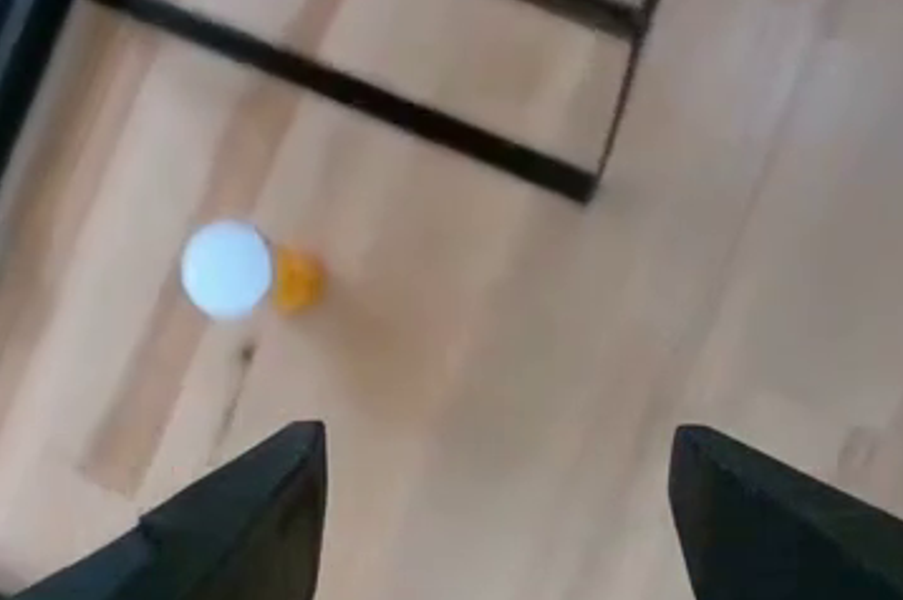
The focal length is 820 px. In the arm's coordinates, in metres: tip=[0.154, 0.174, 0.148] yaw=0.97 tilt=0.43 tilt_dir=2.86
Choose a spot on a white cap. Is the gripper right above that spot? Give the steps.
White cap: at (228, 253)
Going straight down, the gripper lands at: (544, 405)
Error right in the image ≈ -0.085 m
Error up in the image ≈ 0.045 m
Image right, in the arm's axes = (cos(yaw), sin(yaw)) = (cos(0.97), sin(0.97)) = (0.565, 0.825)
Image up, in the arm's axes = (-sin(yaw), cos(yaw)) = (-0.825, 0.565)
Move = error right · image right + error up · image up = -0.085 · (0.565, 0.825) + 0.045 · (-0.825, 0.565) = (-0.085, -0.045) m
New position = tip + move = (0.154, 0.174) + (-0.085, -0.045) = (0.069, 0.129) m
Distance to move = √((-0.085)² + (-0.045)²) = 0.096 m
Lined up (within 0.02 m)? 0.096 ≥ 0.02, so no
